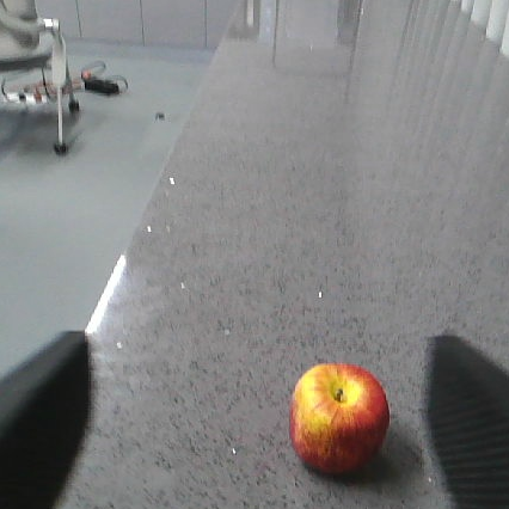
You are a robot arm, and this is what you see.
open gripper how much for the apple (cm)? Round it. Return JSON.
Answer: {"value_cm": 7}
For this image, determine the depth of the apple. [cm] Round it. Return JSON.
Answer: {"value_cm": 40}
